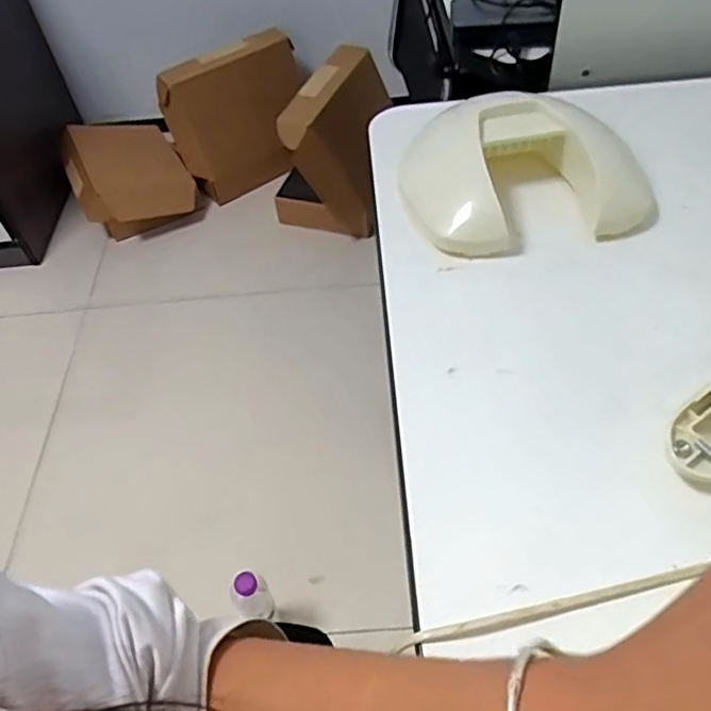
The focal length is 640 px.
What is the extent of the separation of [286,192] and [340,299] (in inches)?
11.78

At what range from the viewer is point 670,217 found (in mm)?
518

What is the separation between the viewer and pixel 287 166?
1699 mm

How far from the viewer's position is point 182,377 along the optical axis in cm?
165.9

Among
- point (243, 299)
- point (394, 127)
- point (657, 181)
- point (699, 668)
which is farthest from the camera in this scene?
point (243, 299)

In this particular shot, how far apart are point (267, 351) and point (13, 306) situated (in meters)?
0.608

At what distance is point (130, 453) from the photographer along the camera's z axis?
1.706 m

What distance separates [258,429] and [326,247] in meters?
0.529

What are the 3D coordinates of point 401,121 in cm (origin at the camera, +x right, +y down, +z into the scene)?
(4.4, -22.2, 61.2)

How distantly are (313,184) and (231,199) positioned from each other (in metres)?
0.336

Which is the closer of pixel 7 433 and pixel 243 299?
pixel 243 299

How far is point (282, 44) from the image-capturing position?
1622 mm

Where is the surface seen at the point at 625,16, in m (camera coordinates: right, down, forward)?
(0.270, -0.340, 0.645)

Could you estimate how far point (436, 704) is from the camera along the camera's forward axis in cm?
20.6

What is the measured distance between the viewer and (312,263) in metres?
1.571

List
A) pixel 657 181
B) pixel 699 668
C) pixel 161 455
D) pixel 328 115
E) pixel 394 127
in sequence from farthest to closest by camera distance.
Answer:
pixel 161 455
pixel 328 115
pixel 394 127
pixel 657 181
pixel 699 668

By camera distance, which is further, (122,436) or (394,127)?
(122,436)

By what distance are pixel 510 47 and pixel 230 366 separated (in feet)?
3.739

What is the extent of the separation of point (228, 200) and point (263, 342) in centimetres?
41.6

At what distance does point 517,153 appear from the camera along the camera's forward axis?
1.805ft

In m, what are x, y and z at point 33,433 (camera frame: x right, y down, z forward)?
(-0.906, 0.220, 1.811)

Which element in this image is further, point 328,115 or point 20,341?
point 20,341

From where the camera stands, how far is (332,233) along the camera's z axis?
60.88 inches
